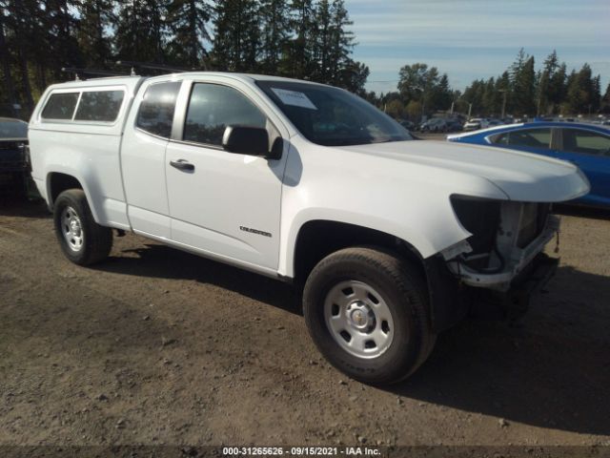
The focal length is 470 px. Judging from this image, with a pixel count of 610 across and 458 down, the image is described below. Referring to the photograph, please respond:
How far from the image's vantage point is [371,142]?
3.69 meters

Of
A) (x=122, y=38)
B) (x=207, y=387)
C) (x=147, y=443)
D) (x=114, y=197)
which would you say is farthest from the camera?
(x=122, y=38)

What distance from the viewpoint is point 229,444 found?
2.51 m

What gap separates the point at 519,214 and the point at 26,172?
8267 mm

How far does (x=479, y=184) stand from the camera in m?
2.53

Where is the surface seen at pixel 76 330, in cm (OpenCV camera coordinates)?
(-180, 80, 372)

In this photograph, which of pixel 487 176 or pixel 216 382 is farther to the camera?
pixel 216 382

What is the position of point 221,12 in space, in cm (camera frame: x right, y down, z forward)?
(-603, -1560, 3419)

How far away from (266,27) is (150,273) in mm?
39173

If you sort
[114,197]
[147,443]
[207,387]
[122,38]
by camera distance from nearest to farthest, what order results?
[147,443] → [207,387] → [114,197] → [122,38]

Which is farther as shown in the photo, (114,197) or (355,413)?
(114,197)

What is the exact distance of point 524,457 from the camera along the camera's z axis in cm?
246

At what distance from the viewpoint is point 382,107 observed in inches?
3093

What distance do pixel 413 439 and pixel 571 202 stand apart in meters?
6.64

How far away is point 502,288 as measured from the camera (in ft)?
9.18

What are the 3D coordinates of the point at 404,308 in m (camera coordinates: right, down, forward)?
(0.58, 0.46, 2.76)

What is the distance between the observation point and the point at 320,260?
3.34 meters

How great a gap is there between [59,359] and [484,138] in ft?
25.3

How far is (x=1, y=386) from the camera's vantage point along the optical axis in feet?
9.73

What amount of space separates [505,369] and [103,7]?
33.4m

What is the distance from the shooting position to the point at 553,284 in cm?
477

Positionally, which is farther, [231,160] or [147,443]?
[231,160]

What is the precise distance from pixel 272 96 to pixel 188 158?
2.81ft
